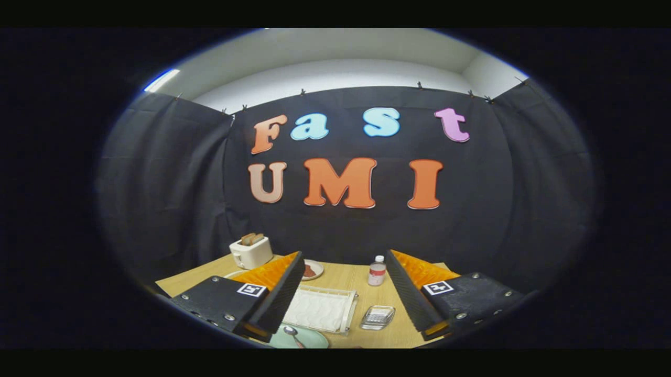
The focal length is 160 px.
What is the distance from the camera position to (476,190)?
2.001 ft

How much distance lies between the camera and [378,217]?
0.773 metres

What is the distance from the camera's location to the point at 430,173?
67.5 cm

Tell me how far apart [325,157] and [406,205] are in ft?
1.520

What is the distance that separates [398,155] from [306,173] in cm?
47.1

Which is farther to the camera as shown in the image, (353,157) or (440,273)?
(353,157)

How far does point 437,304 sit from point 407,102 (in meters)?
0.873

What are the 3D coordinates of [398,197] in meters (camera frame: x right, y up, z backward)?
(0.283, 0.046, -0.734)

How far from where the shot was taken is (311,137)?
803 mm

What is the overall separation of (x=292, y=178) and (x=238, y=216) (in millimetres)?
541

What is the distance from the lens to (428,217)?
710mm

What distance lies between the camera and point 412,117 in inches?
25.59

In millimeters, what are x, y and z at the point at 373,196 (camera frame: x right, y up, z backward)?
(166, 48, -765)

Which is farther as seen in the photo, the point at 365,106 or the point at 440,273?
the point at 365,106

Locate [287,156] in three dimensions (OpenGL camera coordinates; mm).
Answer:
(-283, 279, -852)

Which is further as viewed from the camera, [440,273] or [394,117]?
[394,117]

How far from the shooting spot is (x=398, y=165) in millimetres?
711

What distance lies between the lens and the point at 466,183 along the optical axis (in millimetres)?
624

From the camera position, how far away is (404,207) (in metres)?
0.733

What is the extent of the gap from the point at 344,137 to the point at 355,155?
0.112m

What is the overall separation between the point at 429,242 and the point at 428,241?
0.038 ft
